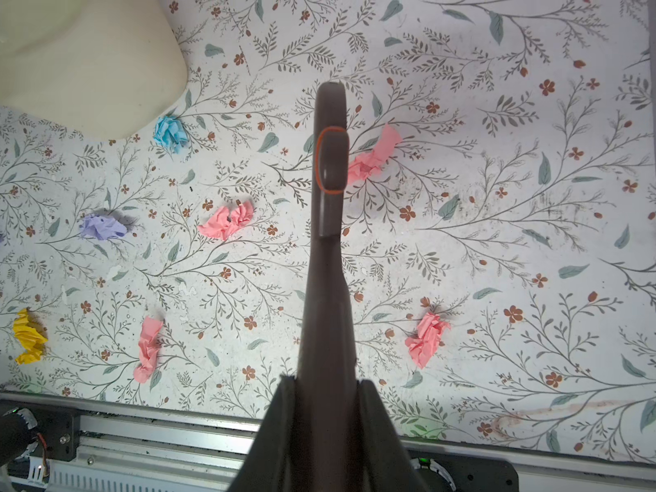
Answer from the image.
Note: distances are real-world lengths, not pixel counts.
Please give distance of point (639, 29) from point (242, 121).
47.9 cm
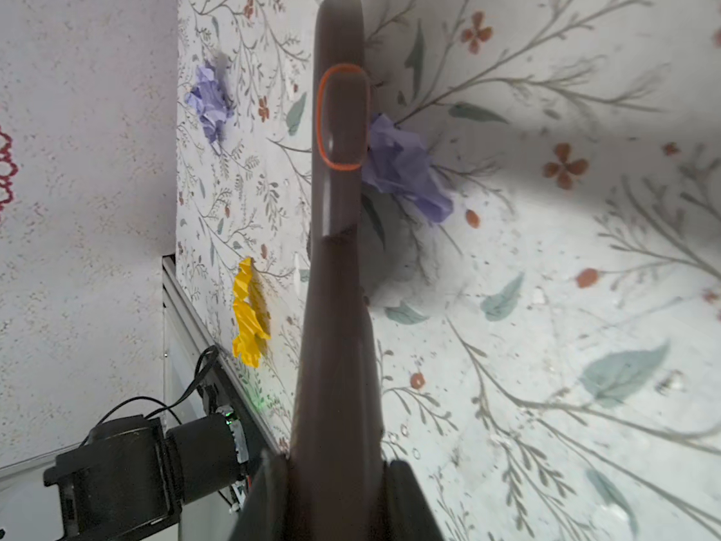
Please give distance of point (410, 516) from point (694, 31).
13.6 cm
